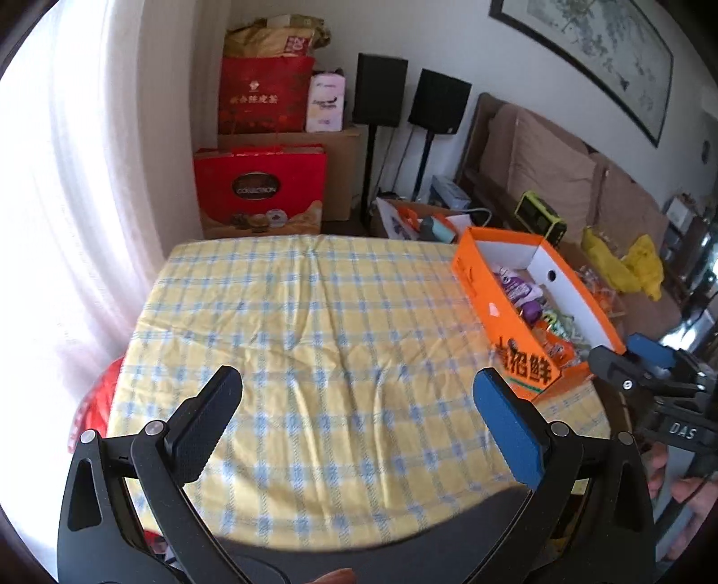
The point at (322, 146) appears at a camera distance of sixty-one centimetres.
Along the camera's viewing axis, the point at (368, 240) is forty-three centimetres out.
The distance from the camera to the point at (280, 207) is sixty-four centimetres.
